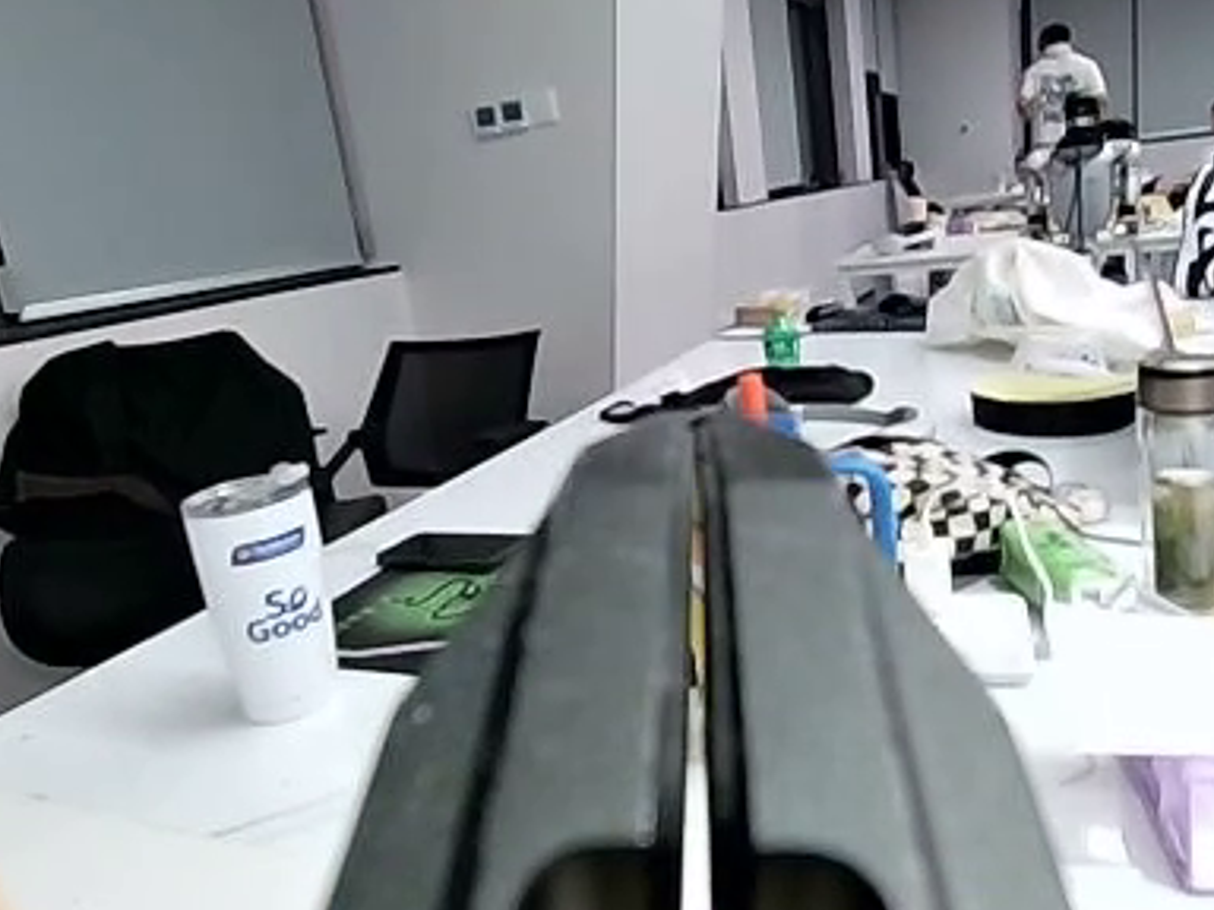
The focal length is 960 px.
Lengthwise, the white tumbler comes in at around eighteen centimetres.
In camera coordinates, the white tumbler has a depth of sixty-eight centimetres.
